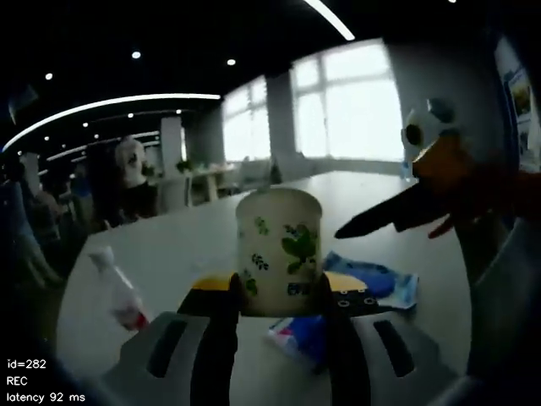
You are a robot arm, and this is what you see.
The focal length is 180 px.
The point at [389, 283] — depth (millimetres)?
Approximately 261 millimeters
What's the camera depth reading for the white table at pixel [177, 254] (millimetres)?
Approximately 437 millimeters
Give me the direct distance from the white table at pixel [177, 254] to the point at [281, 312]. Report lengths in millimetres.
Approximately 463 millimeters
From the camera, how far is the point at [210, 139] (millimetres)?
Approximately 4824 millimeters
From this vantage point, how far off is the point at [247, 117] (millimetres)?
Approximately 3623 millimeters
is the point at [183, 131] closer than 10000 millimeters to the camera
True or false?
True
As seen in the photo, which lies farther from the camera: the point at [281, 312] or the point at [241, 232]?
The point at [241, 232]
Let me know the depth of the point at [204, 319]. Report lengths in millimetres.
Approximately 61 millimeters
